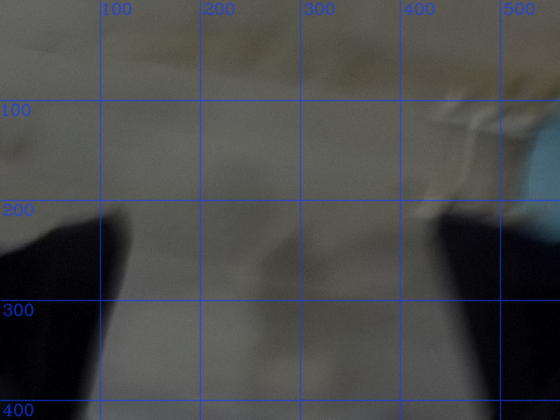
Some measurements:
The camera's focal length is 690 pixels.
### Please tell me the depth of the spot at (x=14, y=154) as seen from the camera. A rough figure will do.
Its depth is about 50 centimeters.

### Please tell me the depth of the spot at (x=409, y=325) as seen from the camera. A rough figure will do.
48 centimeters, roughly.

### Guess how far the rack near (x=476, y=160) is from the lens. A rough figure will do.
Roughly 48 centimeters from the viewpoint.

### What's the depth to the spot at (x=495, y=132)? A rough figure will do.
Somewhere near 48 centimeters.

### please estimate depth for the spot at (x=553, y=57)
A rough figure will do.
49 centimeters from the camera.

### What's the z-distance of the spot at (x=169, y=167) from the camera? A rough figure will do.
I'd say 49 centimeters.

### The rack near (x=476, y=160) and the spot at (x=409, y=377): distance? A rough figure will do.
I get 16 centimeters.

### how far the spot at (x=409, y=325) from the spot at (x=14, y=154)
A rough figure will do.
Best guess: 31 centimeters.

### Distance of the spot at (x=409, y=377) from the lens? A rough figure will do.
Approximately 47 centimeters.

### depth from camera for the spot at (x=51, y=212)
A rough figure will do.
About 50 centimeters.

